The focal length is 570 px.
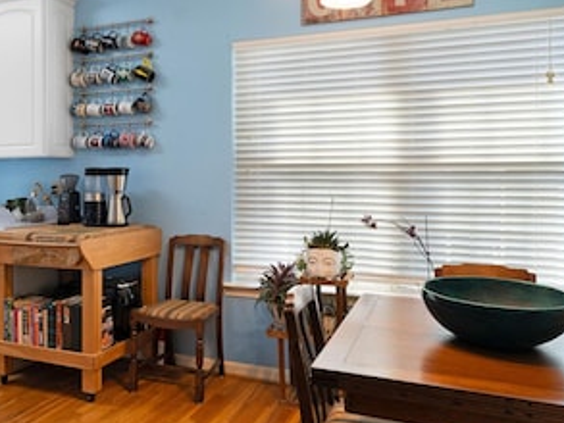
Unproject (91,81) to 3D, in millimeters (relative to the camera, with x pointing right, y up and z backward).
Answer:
(-1278, 868, -3582)

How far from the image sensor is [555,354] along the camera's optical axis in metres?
1.57

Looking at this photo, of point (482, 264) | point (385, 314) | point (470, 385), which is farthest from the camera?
point (482, 264)

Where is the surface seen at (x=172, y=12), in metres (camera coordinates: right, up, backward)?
(-0.70, 1.27, -3.46)

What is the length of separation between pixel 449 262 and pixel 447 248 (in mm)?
81

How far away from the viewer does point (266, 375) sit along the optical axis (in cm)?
342

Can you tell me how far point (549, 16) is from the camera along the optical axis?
9.66 ft

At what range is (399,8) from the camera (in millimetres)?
3098

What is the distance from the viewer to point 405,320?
184 centimetres

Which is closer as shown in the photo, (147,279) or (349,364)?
(349,364)

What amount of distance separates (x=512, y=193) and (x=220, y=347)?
1.80 m

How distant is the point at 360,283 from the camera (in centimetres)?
327

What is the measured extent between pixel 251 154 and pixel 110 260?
1053mm

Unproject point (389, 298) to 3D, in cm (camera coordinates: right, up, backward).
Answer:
(36, -31, -211)

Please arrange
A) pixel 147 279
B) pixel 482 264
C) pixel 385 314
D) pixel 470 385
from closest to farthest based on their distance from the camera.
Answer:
pixel 470 385, pixel 385 314, pixel 482 264, pixel 147 279

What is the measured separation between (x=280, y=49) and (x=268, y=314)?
5.16 feet

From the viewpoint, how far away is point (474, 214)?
3.16m

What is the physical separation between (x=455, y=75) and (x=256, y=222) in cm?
136

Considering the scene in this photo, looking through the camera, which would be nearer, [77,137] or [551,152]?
[551,152]

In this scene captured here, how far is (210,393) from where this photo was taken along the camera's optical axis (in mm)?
3176

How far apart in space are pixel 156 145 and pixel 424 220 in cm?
166

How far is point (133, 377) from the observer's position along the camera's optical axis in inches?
123
